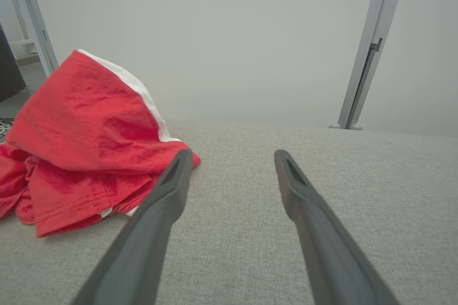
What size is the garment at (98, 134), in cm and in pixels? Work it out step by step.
Physical size ~ 19.2 cm
Edge pixels: (22, 223), (142, 84)
Apparent size = sqrt((142 - 22)**2 + (223 - 84)**2) = 184 px
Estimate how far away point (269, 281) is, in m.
0.17
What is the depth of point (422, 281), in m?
0.17
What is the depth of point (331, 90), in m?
0.64
